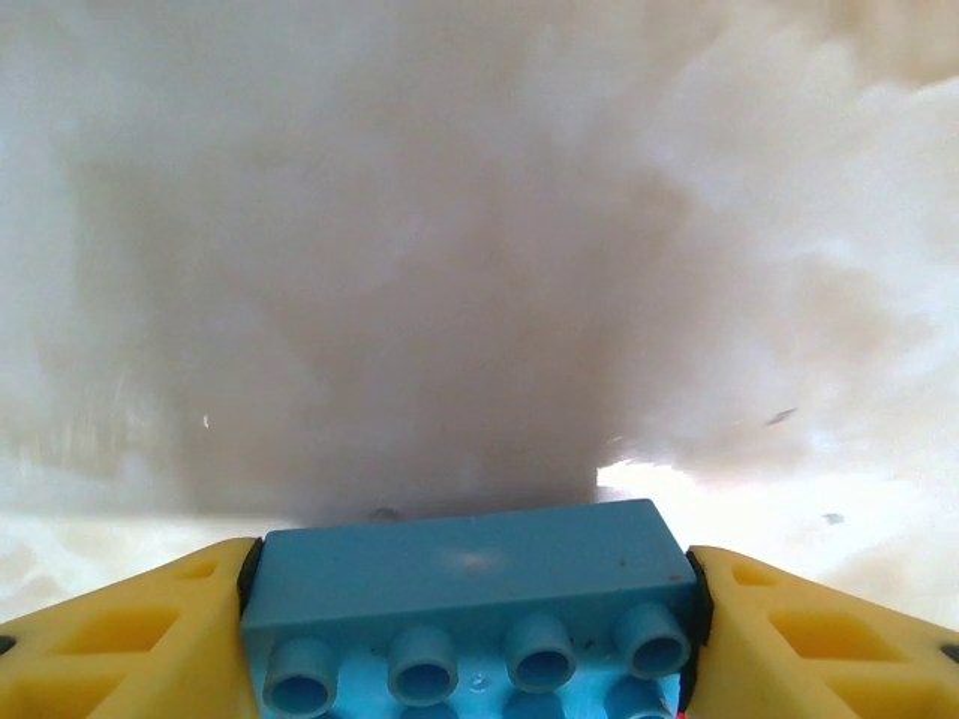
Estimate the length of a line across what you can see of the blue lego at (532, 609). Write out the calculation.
Actual size ≈ 6.2 cm
Edge pixels: (246, 609), (694, 609)
Size in the image = 694 - 246 = 448 px
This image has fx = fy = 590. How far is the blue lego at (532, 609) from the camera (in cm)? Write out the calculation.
Distance from the camera = focal length × actual size / size in the image = 590 × 6.2 / 448 = 8.2 cm
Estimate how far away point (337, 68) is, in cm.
8.3
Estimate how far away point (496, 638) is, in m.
0.080
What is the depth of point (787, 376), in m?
0.109
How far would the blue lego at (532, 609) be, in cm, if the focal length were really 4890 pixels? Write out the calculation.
Distance from the camera = focal length × actual size / size in the image = 4890 × 6.2 / 448 = 67.7 cm
